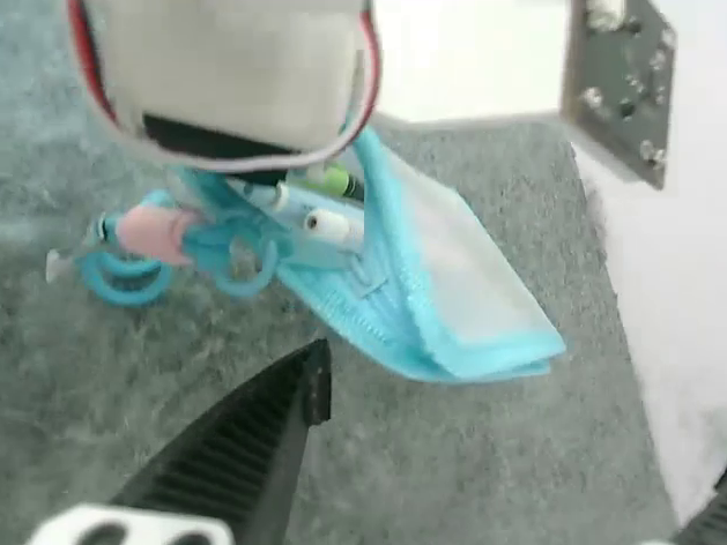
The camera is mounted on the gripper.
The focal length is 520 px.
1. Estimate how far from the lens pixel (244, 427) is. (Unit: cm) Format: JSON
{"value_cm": 10.0}
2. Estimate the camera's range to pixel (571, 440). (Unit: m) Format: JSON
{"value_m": 0.387}
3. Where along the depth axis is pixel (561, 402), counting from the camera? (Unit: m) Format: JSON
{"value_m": 0.389}
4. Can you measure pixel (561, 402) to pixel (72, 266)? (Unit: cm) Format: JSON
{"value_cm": 33.1}
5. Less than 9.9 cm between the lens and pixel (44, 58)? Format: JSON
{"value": false}
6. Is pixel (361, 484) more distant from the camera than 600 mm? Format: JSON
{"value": false}
